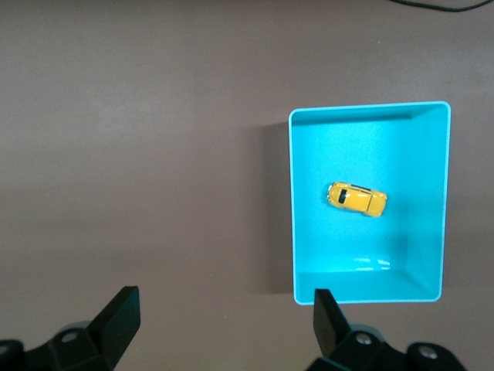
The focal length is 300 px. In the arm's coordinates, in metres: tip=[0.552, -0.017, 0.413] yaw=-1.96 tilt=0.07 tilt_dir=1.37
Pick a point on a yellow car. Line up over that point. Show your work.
Yellow car: pixel (367, 201)
Going straight down, the gripper lands at: (255, 190)
Gap right in the image ≈ 0.201 m
Gap up in the image ≈ -0.016 m
Image right, in the arm's axes = (cos(yaw), sin(yaw)) = (cos(-1.96), sin(-1.96)) = (-0.379, -0.925)
Image up, in the arm's axes = (-sin(yaw), cos(yaw)) = (0.925, -0.379)
Move = gap right × image right + gap up × image up = 0.201 × (-0.379, -0.925) + (-0.016) × (0.925, -0.379) = (-0.091, -0.180) m
Target = tip + move = (0.552, -0.017) + (-0.091, -0.180) = (0.461, -0.197) m
Length of the move = √((-0.091)² + (-0.180)²) = 0.202 m
Lined up already (within 0.02 m)? 0.202 ≥ 0.02, so no
